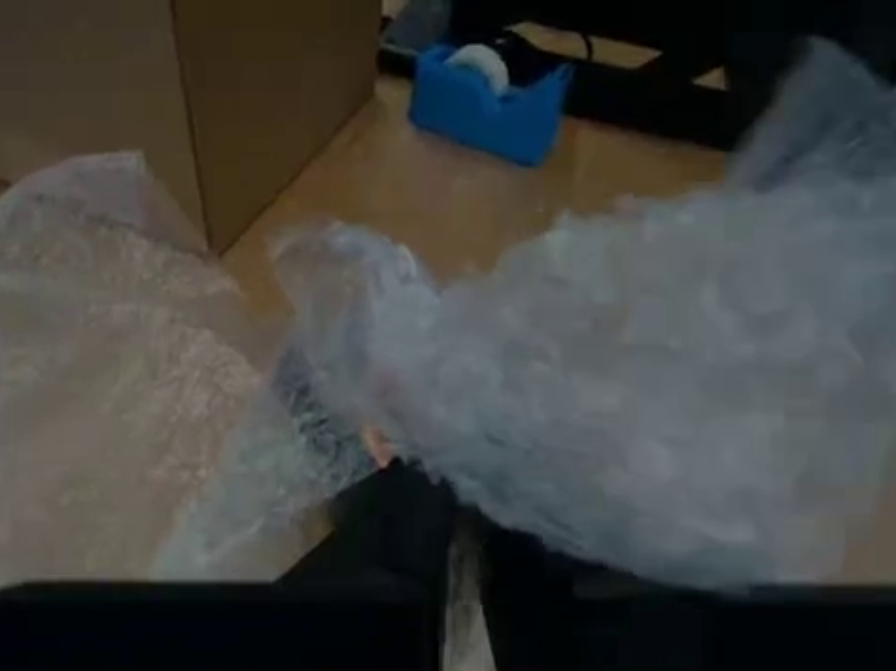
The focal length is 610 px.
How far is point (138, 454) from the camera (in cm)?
29.1
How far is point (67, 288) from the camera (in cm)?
34.6
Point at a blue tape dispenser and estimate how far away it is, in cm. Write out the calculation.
Pixel: (490, 86)
Endpoints: (414, 85), (558, 117)
Size in the image = sqrt((558 - 414)^2 + (117 - 85)^2) = 148 px
Real size: about 11.5 cm
Depth = focal length * real size / size in the image = 610 * 11.5 / 148 = 47.4 cm
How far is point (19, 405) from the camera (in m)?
0.301
